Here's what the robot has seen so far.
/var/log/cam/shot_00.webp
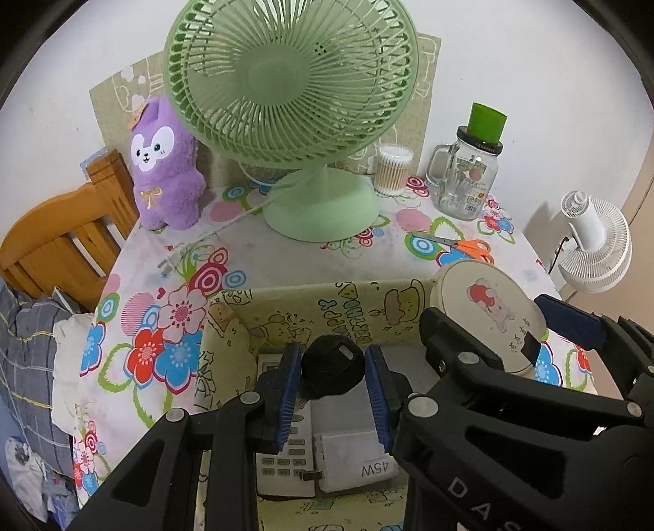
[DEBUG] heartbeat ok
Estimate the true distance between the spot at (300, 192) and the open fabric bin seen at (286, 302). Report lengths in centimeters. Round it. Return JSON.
{"estimate_cm": 23}
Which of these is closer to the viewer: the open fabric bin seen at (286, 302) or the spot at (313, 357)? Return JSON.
{"estimate": "spot at (313, 357)"}
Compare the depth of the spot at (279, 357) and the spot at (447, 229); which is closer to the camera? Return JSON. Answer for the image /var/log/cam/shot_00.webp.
{"estimate": "spot at (279, 357)"}
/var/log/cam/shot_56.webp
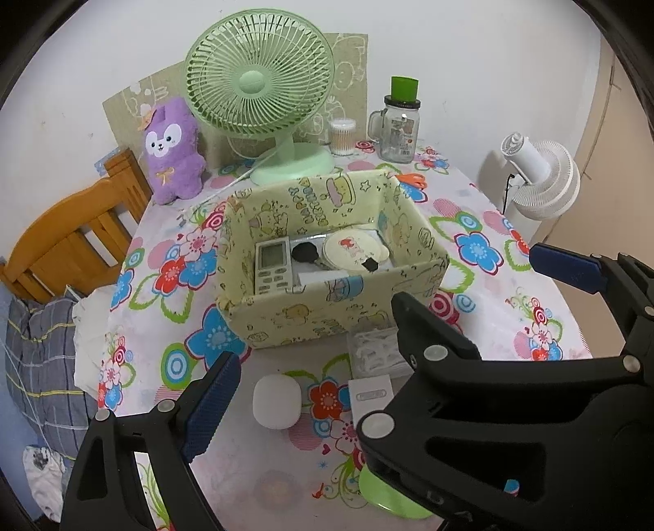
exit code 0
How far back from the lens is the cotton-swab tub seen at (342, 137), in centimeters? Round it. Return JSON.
{"estimate_cm": 46}
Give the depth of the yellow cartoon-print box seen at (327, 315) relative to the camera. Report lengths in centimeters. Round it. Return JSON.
{"estimate_cm": 21}
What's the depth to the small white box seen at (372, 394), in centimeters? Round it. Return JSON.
{"estimate_cm": 20}
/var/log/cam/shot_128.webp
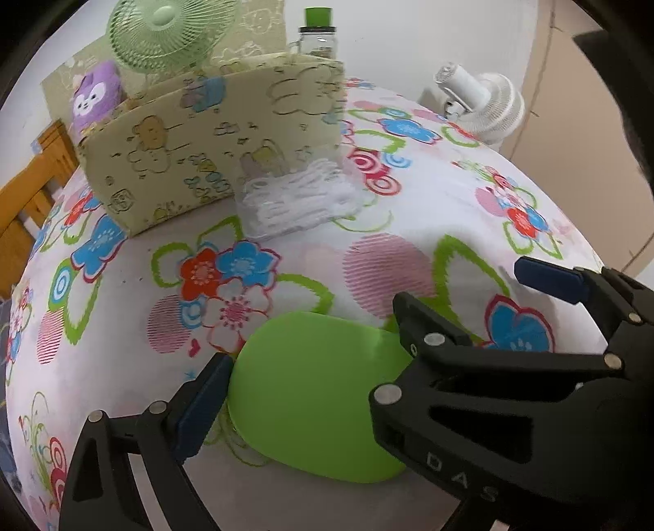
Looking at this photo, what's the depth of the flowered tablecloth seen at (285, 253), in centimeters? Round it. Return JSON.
{"estimate_cm": 15}
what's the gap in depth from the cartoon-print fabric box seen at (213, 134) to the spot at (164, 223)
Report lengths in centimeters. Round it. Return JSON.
{"estimate_cm": 4}
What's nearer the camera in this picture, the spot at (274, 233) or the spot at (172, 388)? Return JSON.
{"estimate": "spot at (172, 388)"}
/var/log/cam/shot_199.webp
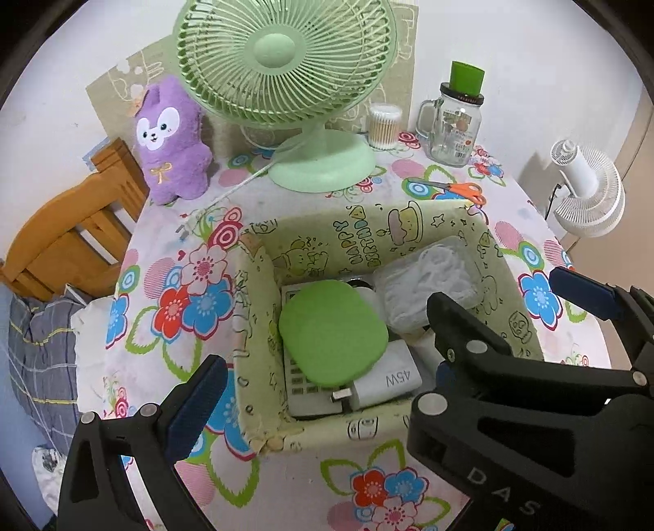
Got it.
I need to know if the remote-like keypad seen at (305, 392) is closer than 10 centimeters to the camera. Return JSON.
{"estimate": false}
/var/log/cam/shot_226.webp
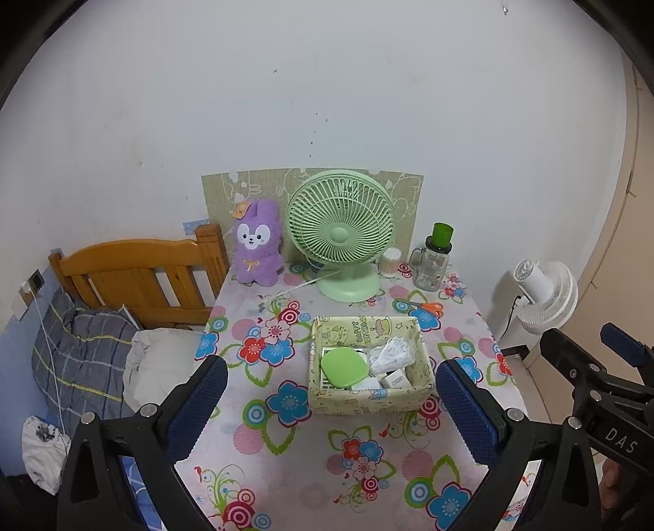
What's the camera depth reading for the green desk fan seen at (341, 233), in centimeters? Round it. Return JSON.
{"estimate_cm": 45}
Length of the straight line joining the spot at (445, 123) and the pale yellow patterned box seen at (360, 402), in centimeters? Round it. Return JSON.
{"estimate_cm": 66}
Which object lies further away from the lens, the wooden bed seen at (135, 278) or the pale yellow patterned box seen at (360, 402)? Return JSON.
{"estimate": "wooden bed"}
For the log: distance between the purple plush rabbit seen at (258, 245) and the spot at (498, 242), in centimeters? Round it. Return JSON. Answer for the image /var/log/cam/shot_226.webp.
{"estimate_cm": 79}
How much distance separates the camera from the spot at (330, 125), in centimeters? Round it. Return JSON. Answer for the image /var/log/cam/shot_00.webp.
{"estimate_cm": 17}
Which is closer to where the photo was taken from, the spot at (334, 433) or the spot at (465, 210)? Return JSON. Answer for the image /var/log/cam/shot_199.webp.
{"estimate": "spot at (334, 433)"}
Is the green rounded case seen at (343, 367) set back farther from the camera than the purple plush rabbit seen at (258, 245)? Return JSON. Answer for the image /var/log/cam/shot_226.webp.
{"estimate": false}
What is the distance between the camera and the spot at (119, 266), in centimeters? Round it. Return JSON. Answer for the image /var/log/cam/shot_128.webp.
{"estimate_cm": 14}
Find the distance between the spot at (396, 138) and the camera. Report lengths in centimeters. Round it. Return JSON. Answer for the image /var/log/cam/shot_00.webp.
{"estimate_cm": 38}
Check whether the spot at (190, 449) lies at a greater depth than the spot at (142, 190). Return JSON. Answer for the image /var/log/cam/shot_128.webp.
{"estimate": false}
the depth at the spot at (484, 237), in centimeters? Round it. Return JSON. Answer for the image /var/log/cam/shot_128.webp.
{"estimate_cm": 16}
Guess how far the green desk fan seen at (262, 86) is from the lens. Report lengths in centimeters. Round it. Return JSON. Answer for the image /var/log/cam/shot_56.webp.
{"estimate_cm": 24}
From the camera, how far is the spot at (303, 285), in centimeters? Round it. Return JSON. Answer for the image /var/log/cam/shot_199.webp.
{"estimate_cm": 23}
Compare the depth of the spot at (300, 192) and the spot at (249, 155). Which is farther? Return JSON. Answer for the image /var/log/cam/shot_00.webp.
{"estimate": "spot at (300, 192)"}
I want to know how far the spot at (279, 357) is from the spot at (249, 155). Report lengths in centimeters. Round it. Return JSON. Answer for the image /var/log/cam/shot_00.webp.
{"estimate_cm": 19}
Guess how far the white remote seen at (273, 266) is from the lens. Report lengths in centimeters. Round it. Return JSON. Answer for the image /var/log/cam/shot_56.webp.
{"estimate_cm": 29}
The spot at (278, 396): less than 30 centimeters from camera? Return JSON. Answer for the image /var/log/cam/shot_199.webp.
{"estimate": true}
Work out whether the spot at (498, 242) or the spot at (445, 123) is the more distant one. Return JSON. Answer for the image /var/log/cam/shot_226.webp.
{"estimate": "spot at (498, 242)"}
